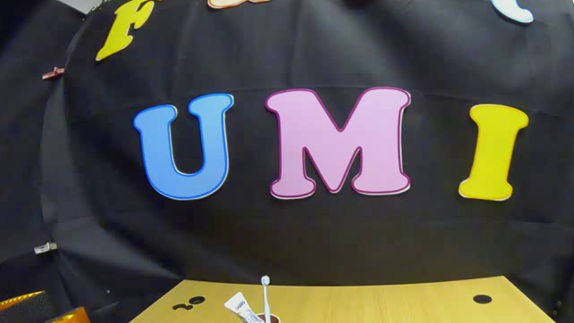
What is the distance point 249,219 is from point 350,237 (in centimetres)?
28.3

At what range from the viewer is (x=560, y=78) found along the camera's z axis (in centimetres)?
51.3

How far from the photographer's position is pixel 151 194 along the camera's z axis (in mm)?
828

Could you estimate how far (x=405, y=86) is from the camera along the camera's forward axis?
25.19 inches

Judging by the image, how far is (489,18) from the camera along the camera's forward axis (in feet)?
1.818

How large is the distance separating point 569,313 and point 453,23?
1.020 meters

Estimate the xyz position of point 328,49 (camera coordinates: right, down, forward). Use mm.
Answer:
(83, -322, 671)

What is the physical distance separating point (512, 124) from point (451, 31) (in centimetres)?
32.7

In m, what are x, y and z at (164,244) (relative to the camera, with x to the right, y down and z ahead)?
(-0.419, 0.276, 0.851)

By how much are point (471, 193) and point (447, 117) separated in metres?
0.237

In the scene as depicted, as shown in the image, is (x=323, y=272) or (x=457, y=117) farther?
(x=323, y=272)

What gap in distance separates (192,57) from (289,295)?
0.824 metres

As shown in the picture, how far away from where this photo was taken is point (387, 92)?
2.136ft

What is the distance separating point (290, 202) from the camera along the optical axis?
742 millimetres

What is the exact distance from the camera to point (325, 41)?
2.200 feet

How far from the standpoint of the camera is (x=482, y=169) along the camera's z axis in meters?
0.611

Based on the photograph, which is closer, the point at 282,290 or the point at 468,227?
the point at 468,227

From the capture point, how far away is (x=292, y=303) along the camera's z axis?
68.8 cm

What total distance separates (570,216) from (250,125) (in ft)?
3.247

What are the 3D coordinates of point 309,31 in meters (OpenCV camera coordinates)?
(0.029, -0.383, 0.676)

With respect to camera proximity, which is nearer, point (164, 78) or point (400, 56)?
point (400, 56)
